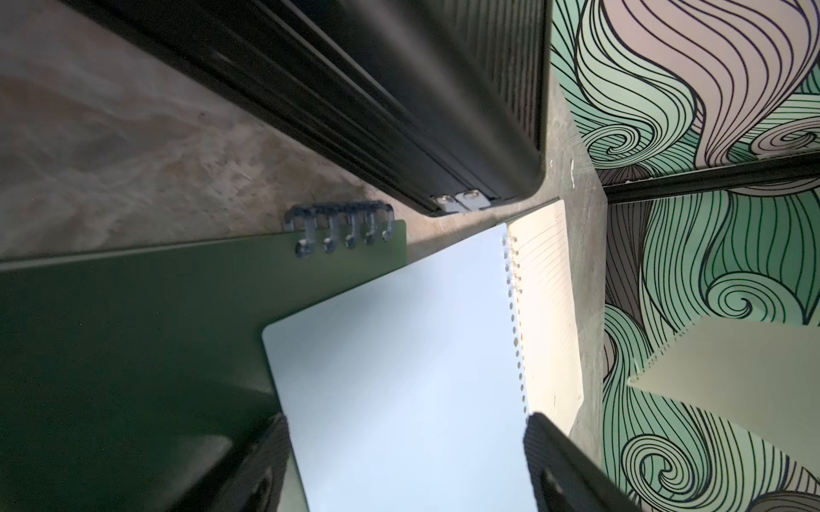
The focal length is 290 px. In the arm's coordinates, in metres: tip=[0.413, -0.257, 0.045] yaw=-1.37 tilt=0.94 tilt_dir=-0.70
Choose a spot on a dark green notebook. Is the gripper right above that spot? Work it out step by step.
Dark green notebook: pixel (138, 386)
Going straight down, the gripper lands at: (354, 398)
Error right in the picture ≈ -0.064 m
Error up in the picture ≈ 0.020 m
Picture right, in the arm's axes = (cos(yaw), sin(yaw)) = (cos(-1.37), sin(-1.37)) = (0.199, -0.980)
Picture up, in the arm's axes = (-sin(yaw), cos(yaw)) = (0.980, 0.199)
Move = error right · picture right + error up · picture up = -0.064 · (0.199, -0.980) + 0.020 · (0.980, 0.199) = (0.007, 0.067) m
New position = tip + move = (0.413, -0.257) + (0.007, 0.067) = (0.420, -0.190) m
Length of the move = √(0.007² + 0.067²) = 0.067 m
Lined up (within 0.02 m)? 0.067 ≥ 0.02, so no
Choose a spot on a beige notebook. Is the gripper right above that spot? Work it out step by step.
Beige notebook: pixel (539, 244)
Going straight down, the gripper lands at: (354, 398)
Error right in the picture ≈ 0.217 m
Error up in the picture ≈ 0.074 m
Picture right, in the arm's axes = (cos(yaw), sin(yaw)) = (cos(-1.37), sin(-1.37)) = (0.199, -0.980)
Picture up, in the arm's axes = (-sin(yaw), cos(yaw)) = (0.980, 0.199)
Move = error right · picture right + error up · picture up = 0.217 · (0.199, -0.980) + 0.074 · (0.980, 0.199) = (0.116, -0.198) m
New position = tip + move = (0.413, -0.257) + (0.116, -0.198) = (0.529, -0.455) m
Length of the move = √(0.116² + (-0.198)²) = 0.229 m
Lined up (within 0.02 m)? 0.229 ≥ 0.02, so no
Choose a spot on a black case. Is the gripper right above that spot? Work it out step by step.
Black case: pixel (408, 86)
Going straight down, the gripper lands at: (354, 398)
Error right in the picture ≈ -0.022 m (measured parallel to the ground, though from here the point appears right of the landing spot)
Error up in the picture ≈ 0.088 m
Picture right, in the arm's axes = (cos(yaw), sin(yaw)) = (cos(-1.37), sin(-1.37)) = (0.199, -0.980)
Picture up, in the arm's axes = (-sin(yaw), cos(yaw)) = (0.980, 0.199)
Move = error right · picture right + error up · picture up = -0.022 · (0.199, -0.980) + 0.088 · (0.980, 0.199) = (0.082, 0.039) m
New position = tip + move = (0.413, -0.257) + (0.082, 0.039) = (0.495, -0.218) m
Length of the move = √(0.082² + 0.039²) = 0.091 m
Lined up (within 0.02 m)? 0.091 ≥ 0.02, so no
